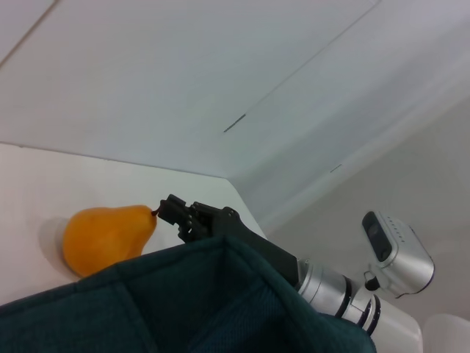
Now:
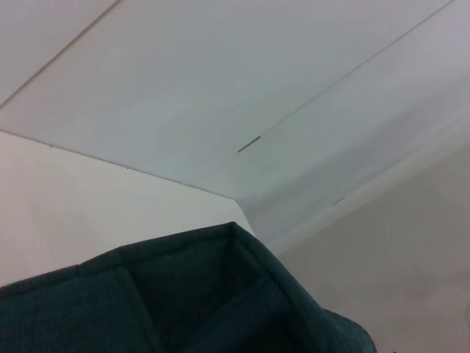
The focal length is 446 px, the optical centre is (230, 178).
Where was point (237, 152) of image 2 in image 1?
[223, 132]
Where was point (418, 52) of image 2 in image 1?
[404, 13]
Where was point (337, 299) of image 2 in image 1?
[338, 265]
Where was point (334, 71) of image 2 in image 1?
[317, 40]
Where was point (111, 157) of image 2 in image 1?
[89, 149]
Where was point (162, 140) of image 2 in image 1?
[141, 127]
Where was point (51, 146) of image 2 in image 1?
[20, 145]
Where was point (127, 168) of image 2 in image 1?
[107, 159]
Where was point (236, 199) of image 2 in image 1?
[228, 178]
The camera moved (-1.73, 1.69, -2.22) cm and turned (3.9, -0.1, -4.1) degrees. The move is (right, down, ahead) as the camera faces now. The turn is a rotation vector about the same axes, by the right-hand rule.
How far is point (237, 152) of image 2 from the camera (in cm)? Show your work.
Match in image 1: (223, 132)
Lens distortion: small
Corrected for the turn = (223, 132) rotated by (-3.9, 0.1, 4.1) degrees = (226, 162)
Parallax in x = 226 − 237 = -11 px
Pixels from centre = 226 − 230 = -4 px
Depth = (focal length × move right − pixels from centre × move ahead) / parallax = (446 × (-1.73) − (-4) × (-2.22)) / (-11) = (-771.58 − 8.88) / (-11) = -780.46 / (-11) = 71.0 cm
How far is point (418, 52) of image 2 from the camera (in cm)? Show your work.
Match in image 1: (404, 13)
Lens distortion: small
Corrected for the turn = (404, 13) rotated by (-3.9, 0.1, 4.1) degrees = (411, 59)
Parallax in x = 411 − 418 = -7 px, too small to triangulate
Depth ≈ 68.5 cm
